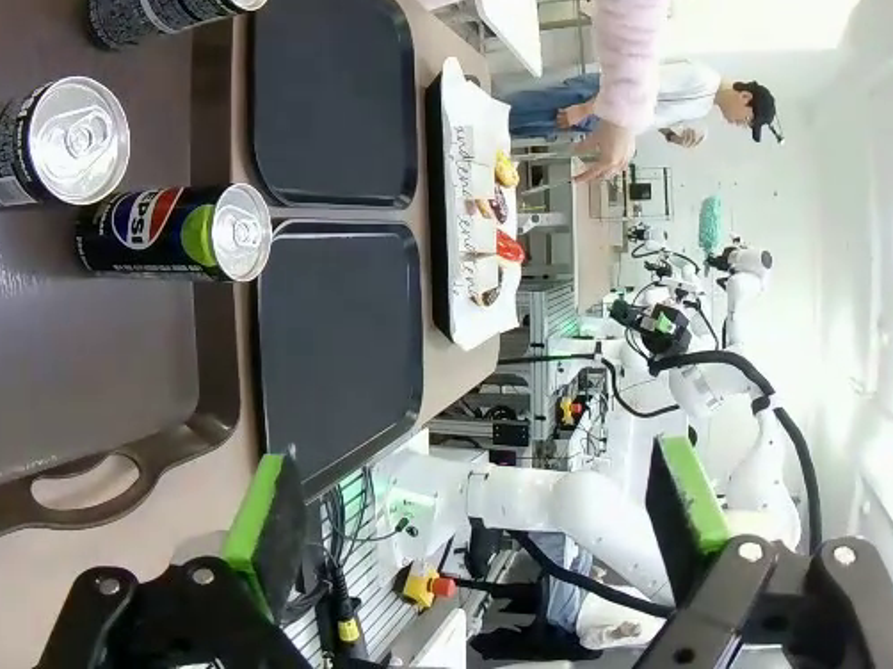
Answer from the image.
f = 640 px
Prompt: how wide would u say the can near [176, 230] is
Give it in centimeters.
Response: approx. 4.4 cm

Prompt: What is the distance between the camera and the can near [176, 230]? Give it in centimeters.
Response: approx. 30.7 cm

